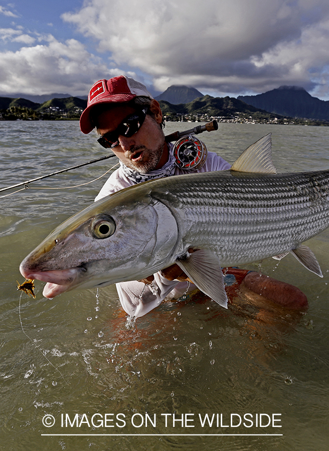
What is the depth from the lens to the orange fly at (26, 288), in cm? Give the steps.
Opposite edges: (33, 279), (33, 297)
Real size across the view ≈ 3.0 cm
Size in pixels = 297 - 279 = 18 px
Focal length ≈ 230 px
Distance = focal length · real size / size in pixels = 230 · 3.0 / 18 = 38.3 cm
